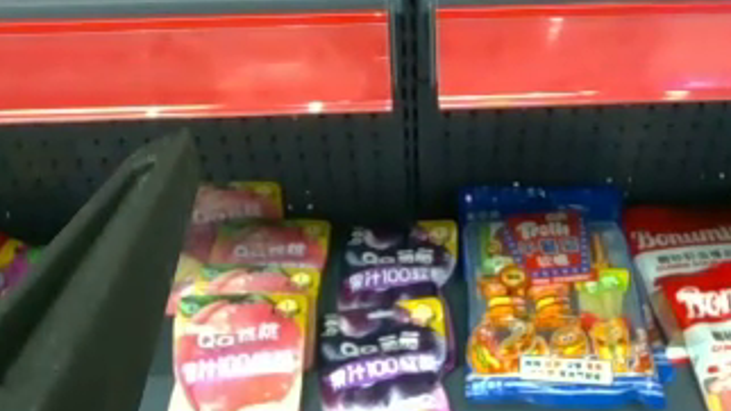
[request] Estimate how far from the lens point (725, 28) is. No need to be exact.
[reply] approx. 28 centimeters
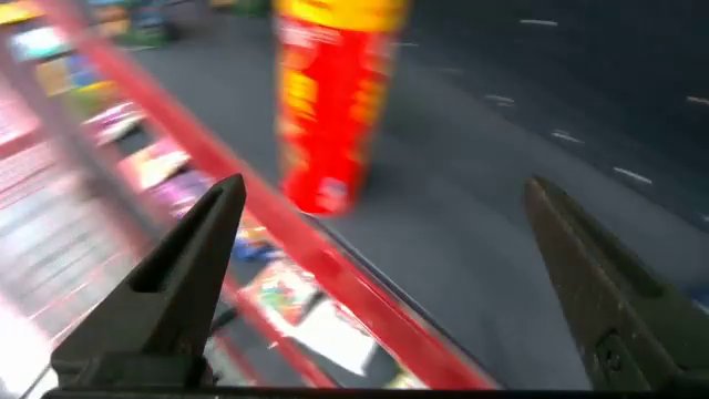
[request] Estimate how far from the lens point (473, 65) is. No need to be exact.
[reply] approx. 47 centimeters
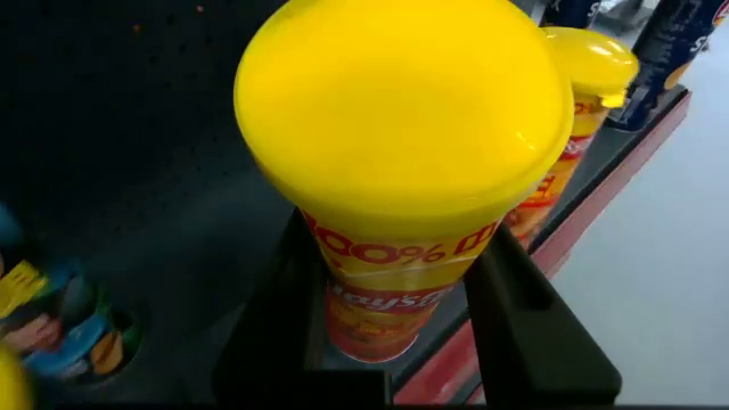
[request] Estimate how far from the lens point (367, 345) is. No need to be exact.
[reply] approx. 15 centimeters
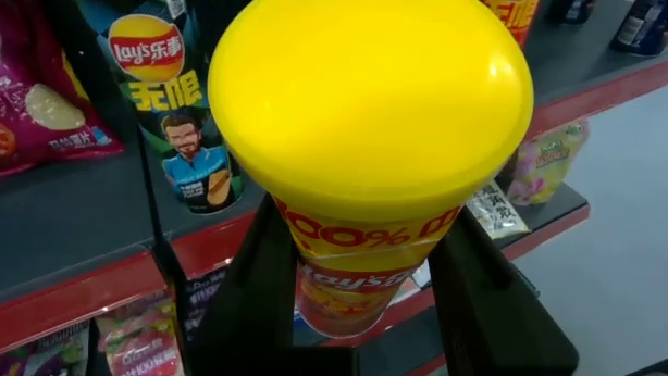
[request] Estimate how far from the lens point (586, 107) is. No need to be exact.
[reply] approx. 47 centimeters
